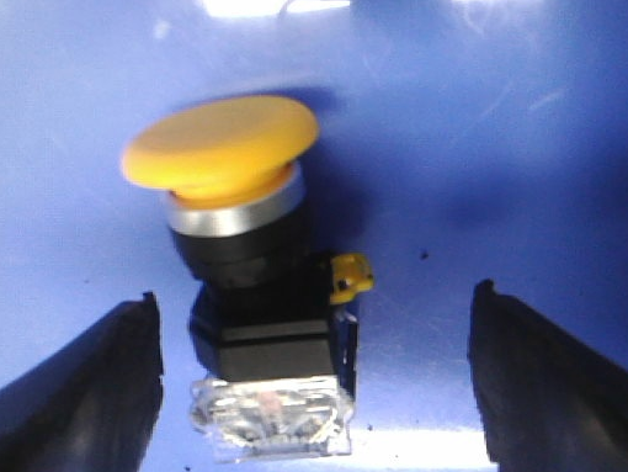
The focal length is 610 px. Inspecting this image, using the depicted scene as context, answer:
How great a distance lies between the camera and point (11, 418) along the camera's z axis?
0.07m

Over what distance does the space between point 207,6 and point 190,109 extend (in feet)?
0.07

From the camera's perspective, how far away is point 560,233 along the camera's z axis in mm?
135

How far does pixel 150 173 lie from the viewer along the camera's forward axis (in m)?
0.11

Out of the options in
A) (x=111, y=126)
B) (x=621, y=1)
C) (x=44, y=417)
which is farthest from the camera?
(x=111, y=126)

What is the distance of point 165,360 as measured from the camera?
0.17 metres

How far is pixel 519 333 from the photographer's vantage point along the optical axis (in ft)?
0.32

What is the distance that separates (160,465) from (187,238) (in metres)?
0.10

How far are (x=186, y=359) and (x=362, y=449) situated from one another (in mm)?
54

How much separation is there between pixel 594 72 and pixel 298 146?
0.199 ft

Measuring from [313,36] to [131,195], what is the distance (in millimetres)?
59

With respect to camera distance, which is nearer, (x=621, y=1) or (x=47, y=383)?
(x=47, y=383)

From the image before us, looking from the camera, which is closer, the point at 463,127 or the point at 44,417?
the point at 44,417

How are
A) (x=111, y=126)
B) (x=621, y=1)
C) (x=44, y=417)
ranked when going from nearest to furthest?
(x=44, y=417)
(x=621, y=1)
(x=111, y=126)

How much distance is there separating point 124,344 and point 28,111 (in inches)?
2.95

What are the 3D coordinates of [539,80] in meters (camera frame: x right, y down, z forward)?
(0.045, -0.031, 0.121)

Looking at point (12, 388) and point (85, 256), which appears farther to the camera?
point (85, 256)

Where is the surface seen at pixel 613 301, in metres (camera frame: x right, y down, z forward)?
(0.068, 0.015, 0.140)

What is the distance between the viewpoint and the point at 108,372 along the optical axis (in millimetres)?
91

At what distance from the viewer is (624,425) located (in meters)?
0.07

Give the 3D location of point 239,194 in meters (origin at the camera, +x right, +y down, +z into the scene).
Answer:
(-0.014, -0.008, 0.111)

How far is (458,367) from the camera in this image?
154 millimetres

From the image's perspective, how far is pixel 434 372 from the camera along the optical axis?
15.6 centimetres
